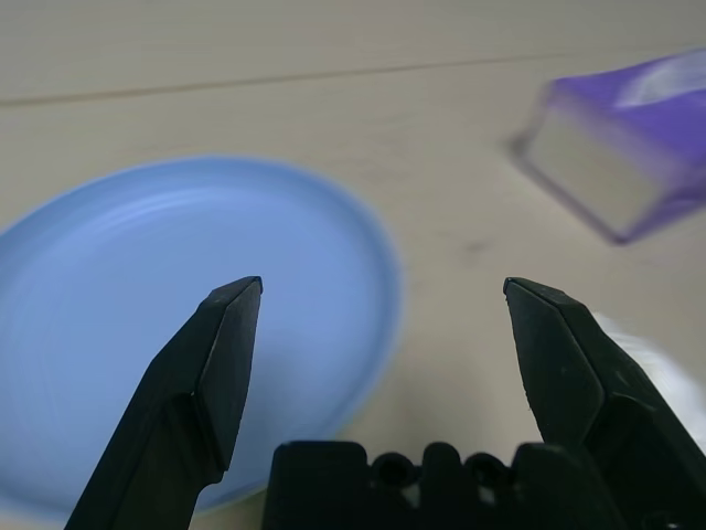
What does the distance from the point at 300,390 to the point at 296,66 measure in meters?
0.325

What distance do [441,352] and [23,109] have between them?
364mm

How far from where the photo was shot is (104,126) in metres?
0.326

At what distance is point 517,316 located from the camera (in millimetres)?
114

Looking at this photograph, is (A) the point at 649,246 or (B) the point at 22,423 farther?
(A) the point at 649,246

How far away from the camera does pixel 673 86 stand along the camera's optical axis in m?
0.262

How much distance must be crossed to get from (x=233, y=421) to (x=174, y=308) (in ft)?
0.427

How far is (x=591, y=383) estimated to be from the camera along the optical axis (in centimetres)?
8.0

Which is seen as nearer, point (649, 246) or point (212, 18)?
point (649, 246)

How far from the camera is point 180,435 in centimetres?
7.7

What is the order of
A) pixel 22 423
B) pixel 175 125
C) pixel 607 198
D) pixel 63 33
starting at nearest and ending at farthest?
pixel 22 423
pixel 607 198
pixel 175 125
pixel 63 33

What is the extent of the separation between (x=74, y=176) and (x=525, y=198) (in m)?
0.302

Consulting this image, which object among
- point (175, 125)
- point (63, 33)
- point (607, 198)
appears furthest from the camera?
point (63, 33)

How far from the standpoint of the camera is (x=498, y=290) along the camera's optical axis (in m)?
0.238

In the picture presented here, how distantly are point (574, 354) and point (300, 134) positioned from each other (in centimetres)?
28.3

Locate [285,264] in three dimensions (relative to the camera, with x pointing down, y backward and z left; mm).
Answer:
(0, -225, 36)

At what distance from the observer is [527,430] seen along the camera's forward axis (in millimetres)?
188

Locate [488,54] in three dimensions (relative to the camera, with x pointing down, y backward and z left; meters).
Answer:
(-0.213, -0.440, -0.136)

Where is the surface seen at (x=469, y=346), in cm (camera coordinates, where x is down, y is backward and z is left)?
(4.0, -21.5, -5.7)

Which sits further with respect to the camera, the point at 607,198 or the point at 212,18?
the point at 212,18

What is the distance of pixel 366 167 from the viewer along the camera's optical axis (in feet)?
1.006

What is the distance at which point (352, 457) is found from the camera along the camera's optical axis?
2.46 inches

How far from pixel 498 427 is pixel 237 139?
0.259m
